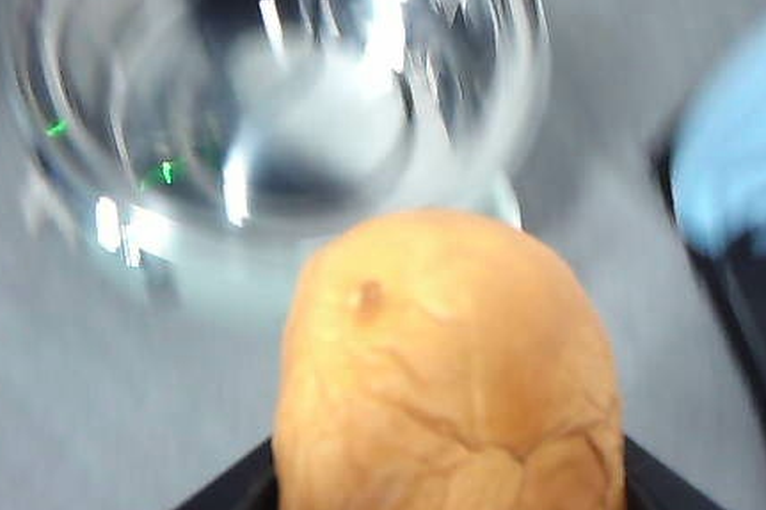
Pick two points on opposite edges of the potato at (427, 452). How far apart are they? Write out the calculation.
Actual size: about 4.6 cm
Endpoints: (274, 452), (622, 452)
Size in pixels = 622 - 274 = 348 px
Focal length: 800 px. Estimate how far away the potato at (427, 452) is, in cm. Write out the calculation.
Distance from the camera = focal length * actual size / size in pixels = 800 * 4.6 / 348 = 10.6 cm
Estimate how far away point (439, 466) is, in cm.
9.7
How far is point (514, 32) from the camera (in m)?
0.378
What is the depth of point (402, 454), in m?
0.098
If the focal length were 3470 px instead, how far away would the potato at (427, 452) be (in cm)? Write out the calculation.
Distance from the camera = focal length * actual size / size in pixels = 3470 * 4.6 / 348 = 45.9 cm
